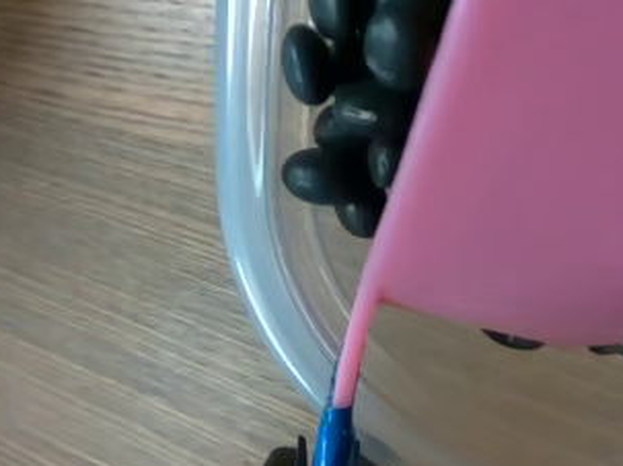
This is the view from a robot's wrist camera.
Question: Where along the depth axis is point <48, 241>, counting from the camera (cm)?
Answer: about 21.5cm

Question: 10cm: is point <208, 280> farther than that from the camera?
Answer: yes

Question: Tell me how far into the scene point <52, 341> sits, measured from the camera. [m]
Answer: about 0.227m

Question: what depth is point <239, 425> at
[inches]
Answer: about 7.8in

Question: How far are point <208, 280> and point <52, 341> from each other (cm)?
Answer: about 7.4cm

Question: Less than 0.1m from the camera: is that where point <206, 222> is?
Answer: no

